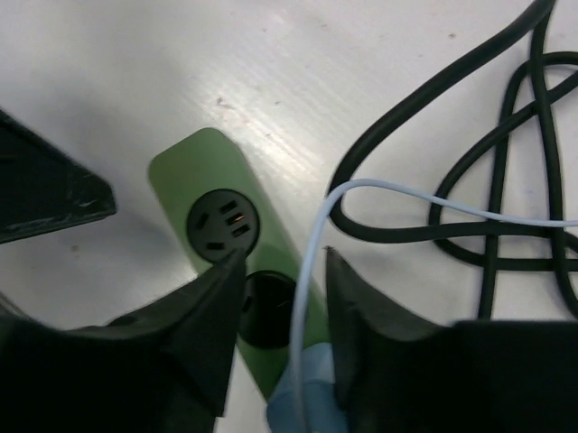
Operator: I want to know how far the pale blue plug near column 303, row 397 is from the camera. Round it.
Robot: approximately 0.12 metres
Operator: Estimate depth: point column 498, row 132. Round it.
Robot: approximately 0.19 metres
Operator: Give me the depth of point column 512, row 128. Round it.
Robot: approximately 0.19 metres
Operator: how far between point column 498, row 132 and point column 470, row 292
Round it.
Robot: approximately 0.09 metres
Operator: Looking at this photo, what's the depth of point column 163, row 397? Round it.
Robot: approximately 0.07 metres
